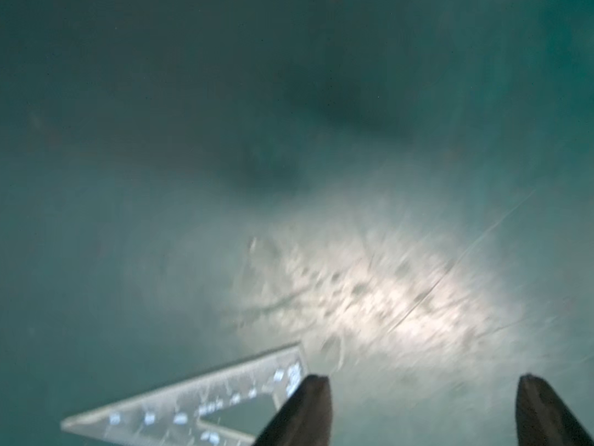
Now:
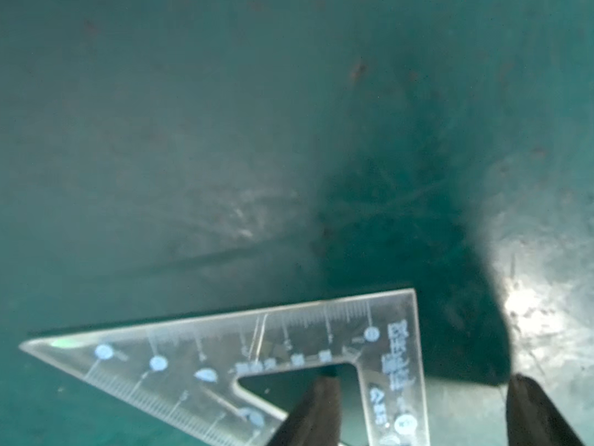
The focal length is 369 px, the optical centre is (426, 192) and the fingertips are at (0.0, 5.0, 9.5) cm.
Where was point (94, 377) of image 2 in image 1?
[108, 435]
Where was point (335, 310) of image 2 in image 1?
[255, 365]
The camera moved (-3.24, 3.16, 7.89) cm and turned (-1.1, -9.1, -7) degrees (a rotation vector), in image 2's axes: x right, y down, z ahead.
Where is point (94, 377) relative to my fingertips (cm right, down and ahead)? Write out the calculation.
Match in image 1: (108, 435)
Lens distortion: small
Without the rotation = (108, 435) rotated by (1.1, 9.1, 7) degrees = (179, 366)
Parallax in x = 179 - 94 = 85 px
Pixels from centre = 179 - 426 = -247 px
Depth = (focal length · move right - pixels from centre · move ahead) / parallax = (369 · (-3.24) - (-247) · 7.89) / 85 = (-1195.56 - (-1948.83)) / 85 = 753.27 / 85 = 8.9 cm
Right of the camera ≈ -8.1 cm
Down from the camera ≈ 4.2 cm
Offset = (right, down, depth) - fingertips = (-8.1, 4.2, 8.9) - (0.0, 5.0, 9.5) = (-8.1, -0.8, -0.6) cm
Is that point where the fingertips would close? no
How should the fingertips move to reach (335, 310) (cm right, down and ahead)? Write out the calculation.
Match in image 1: (255, 365)
Lens distortion: small
Without the rotation = (255, 365) rotated by (1.1, 9.1, 7) degrees = (305, 329)
Parallax in x = 305 - 335 = -30 px
Pixels from centre = 305 - 426 = -121 px
Depth = (focal length · move right - pixels from centre · move ahead) / parallax = (369 · (-3.24) - (-121) · 7.89) / (-30) = (-1195.56 - (-954.69)) / (-30) = -240.87 / (-30) = 8.0 cm
Right of the camera = (x - centre x) · depth / focal length = (335 - 426) · 8.0 / 369 = -2.0 cm
Down from the camera = (y - centre y) · depth / focal length = (310 - 192) · 8.0 / 369 = 2.6 cm
Offset = (right, down, depth) - fingertips = (-2.0, 2.6, 8.0) - (0.0, 5.0, 9.5) = (-2.0, -2.4, -1.5) cm
Is that point where the fingertips would close? no
